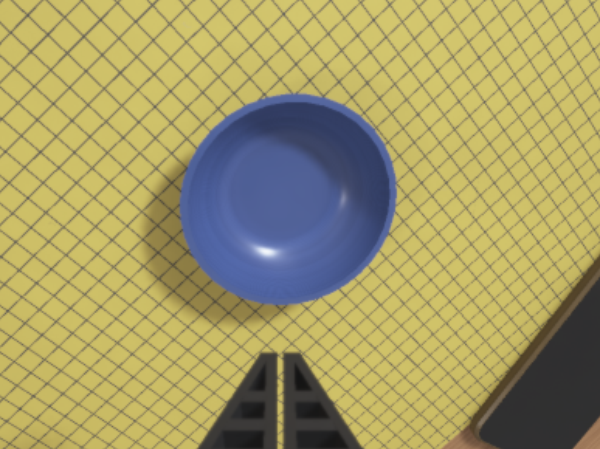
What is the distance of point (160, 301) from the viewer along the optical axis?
0.233 metres

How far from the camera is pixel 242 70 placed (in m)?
0.207

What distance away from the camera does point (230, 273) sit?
214mm

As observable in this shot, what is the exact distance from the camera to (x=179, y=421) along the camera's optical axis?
0.843 feet

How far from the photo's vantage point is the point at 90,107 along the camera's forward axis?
198mm

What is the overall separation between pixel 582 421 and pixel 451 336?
10.6 centimetres

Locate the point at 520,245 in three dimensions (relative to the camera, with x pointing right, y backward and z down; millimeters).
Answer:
(111, -268, 10)

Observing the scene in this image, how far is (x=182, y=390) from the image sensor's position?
0.824 ft

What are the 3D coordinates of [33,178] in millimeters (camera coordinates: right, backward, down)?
(-106, -202, -18)

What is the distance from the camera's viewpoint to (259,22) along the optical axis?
0.202 metres

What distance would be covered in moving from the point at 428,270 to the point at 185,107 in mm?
141

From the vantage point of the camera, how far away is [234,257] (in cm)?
22.0
